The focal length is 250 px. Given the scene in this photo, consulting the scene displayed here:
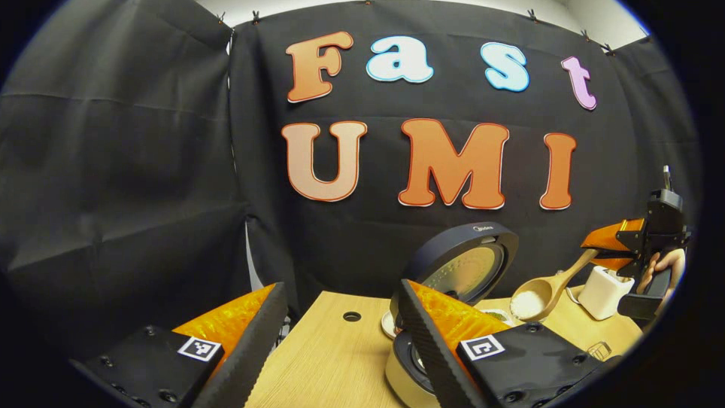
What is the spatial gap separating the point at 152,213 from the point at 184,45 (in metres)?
0.72

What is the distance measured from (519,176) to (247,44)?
4.366ft

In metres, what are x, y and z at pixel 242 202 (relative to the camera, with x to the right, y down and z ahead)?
(-0.521, 0.001, 0.957)

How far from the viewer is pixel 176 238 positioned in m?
0.61

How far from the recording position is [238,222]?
3.072ft

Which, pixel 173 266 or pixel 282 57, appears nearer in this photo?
pixel 173 266

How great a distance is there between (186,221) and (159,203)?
0.13 meters

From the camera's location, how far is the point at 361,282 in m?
0.92

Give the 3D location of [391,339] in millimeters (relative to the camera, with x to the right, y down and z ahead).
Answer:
(94, 447, 594)

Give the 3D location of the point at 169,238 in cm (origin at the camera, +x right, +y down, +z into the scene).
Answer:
(-60.4, 14.0, 57.8)

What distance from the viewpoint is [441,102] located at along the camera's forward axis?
71.6 cm

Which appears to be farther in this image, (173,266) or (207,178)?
(207,178)

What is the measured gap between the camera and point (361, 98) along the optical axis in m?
0.77

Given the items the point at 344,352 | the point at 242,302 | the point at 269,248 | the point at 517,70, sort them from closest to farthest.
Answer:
the point at 242,302, the point at 344,352, the point at 517,70, the point at 269,248

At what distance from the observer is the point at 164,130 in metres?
0.55

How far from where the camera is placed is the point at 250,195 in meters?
0.96

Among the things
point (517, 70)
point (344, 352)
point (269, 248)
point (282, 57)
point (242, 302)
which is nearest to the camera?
point (242, 302)

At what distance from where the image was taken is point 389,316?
70.5 cm

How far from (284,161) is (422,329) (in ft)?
3.03

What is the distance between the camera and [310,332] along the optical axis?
0.61 m

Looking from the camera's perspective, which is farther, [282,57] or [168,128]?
[282,57]

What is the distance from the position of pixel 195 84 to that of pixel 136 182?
497 millimetres

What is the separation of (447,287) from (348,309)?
466 millimetres
